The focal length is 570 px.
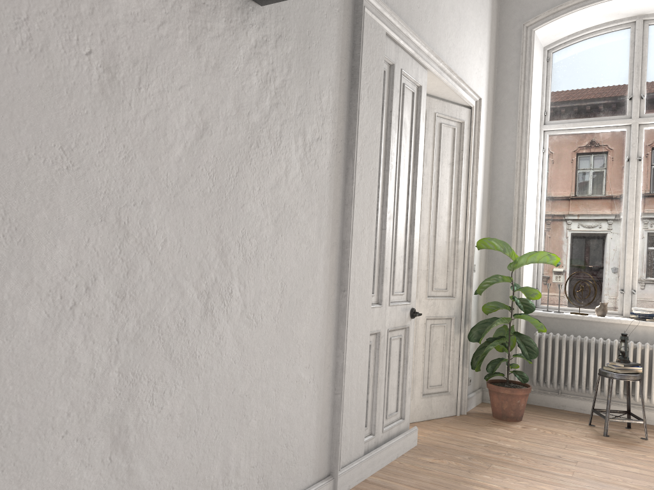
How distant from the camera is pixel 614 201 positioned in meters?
5.65

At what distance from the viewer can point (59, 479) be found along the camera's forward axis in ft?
5.74

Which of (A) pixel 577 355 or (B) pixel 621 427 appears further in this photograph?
(A) pixel 577 355

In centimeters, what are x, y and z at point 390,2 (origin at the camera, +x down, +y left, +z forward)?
(-159, -41, 363)

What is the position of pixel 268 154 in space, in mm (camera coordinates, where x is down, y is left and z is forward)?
(-437, 268, 2596)

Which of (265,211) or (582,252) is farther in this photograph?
(582,252)

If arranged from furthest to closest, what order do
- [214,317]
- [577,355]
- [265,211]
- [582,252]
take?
[582,252] → [577,355] → [265,211] → [214,317]

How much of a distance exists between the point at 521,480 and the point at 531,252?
2115 millimetres

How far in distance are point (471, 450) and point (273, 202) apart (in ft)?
8.67

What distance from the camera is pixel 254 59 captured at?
2485mm

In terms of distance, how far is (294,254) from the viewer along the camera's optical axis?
9.21 ft

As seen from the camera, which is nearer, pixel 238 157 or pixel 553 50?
pixel 238 157

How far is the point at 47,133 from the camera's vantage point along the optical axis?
1677 millimetres

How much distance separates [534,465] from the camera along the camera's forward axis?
3.93 m

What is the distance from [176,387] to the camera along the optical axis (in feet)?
7.08

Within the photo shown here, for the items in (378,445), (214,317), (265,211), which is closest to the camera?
(214,317)

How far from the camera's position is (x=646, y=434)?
15.4 ft

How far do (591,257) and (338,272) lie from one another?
12.0 ft

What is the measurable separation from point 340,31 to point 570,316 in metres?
3.82

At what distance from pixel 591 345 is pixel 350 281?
10.5ft

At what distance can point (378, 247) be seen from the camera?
3.70 m

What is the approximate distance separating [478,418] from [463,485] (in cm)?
165

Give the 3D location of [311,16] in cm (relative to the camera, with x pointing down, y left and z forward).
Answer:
(-118, 8, 286)
